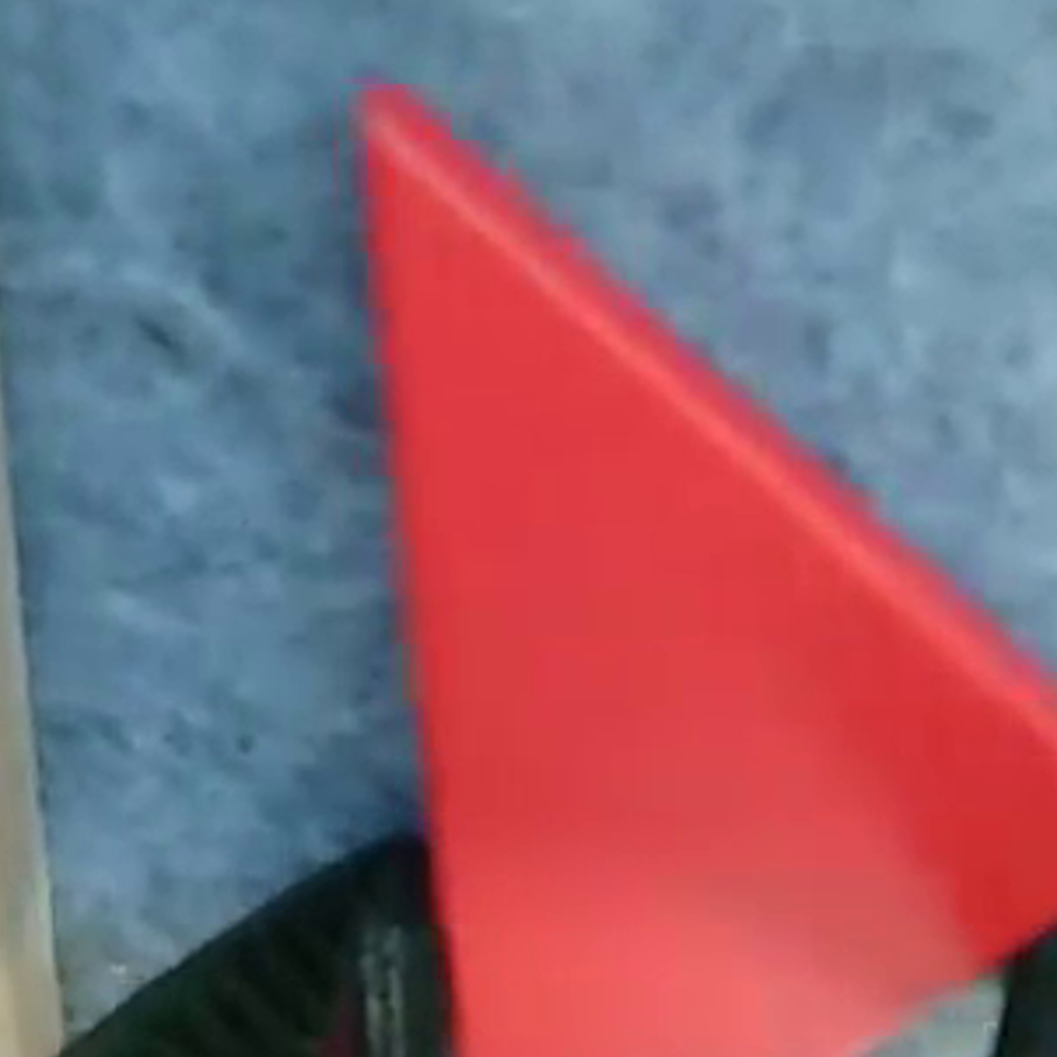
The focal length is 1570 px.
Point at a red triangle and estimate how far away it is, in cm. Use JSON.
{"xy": [761, 796], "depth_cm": 9.9}
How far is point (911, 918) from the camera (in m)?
0.104
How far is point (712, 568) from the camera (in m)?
0.090
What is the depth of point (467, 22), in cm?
8.3
